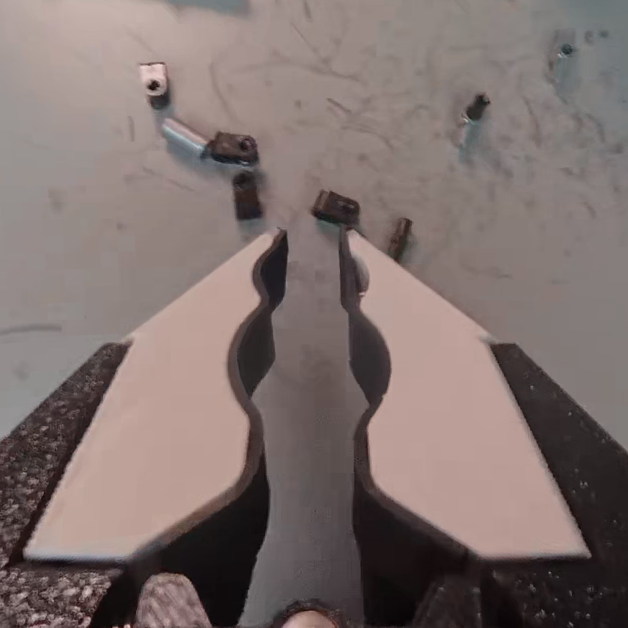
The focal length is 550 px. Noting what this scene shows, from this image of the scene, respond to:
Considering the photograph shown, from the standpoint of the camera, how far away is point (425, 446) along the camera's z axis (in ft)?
0.26

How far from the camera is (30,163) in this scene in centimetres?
18.1

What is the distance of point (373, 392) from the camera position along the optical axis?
0.352 feet

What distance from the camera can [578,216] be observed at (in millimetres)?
187

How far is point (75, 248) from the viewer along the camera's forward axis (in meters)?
0.18

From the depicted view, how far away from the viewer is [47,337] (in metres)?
0.17

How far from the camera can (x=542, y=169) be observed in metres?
0.19

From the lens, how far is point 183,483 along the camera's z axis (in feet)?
0.24

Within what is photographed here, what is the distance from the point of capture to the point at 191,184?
7.19 inches
